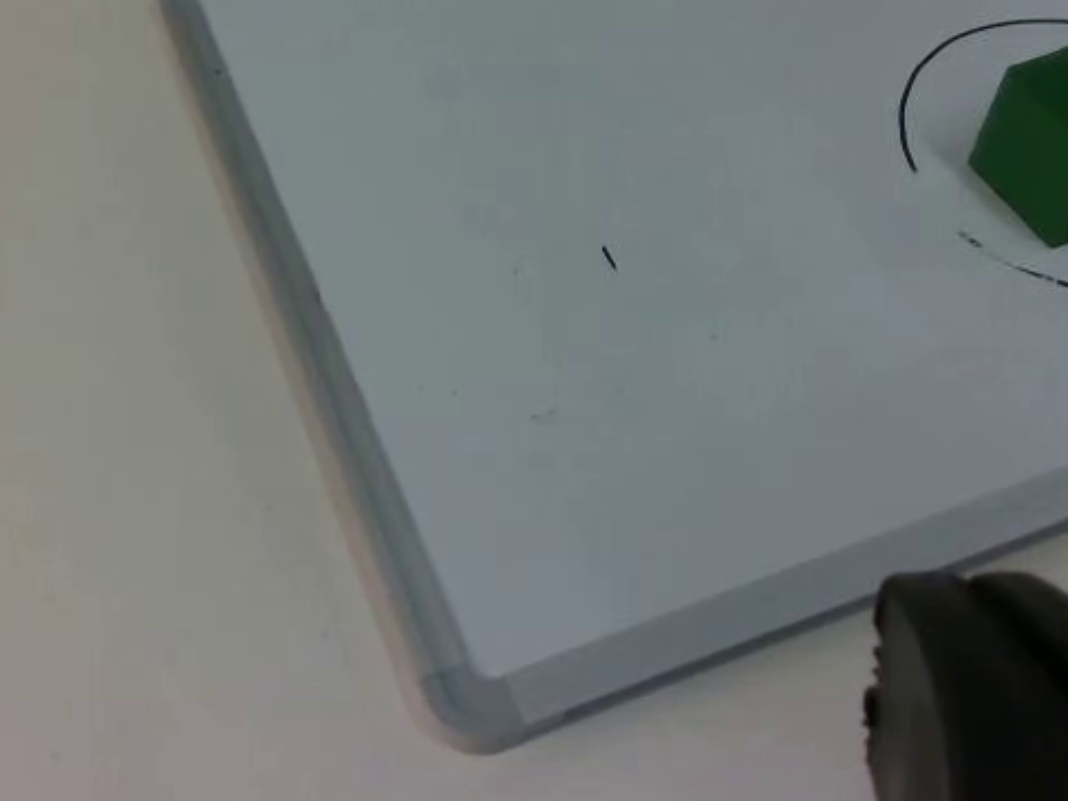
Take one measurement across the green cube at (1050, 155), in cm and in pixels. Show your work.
Real size ≈ 6.9 cm
Endpoints: (1050, 54), (1050, 246)
Apparent size = 246 − 54 = 192 px
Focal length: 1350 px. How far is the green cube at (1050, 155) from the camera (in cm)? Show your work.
Depth = focal length × real size ÷ apparent size = 1350 × 6.9 ÷ 192 = 48.5 cm
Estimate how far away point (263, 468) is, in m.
0.453
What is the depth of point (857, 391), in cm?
46.2
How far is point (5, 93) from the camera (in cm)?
58.3
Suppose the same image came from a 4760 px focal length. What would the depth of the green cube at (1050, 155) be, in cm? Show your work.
Depth = focal length × real size ÷ apparent size = 4760 × 6.9 ÷ 192 = 171.1 cm
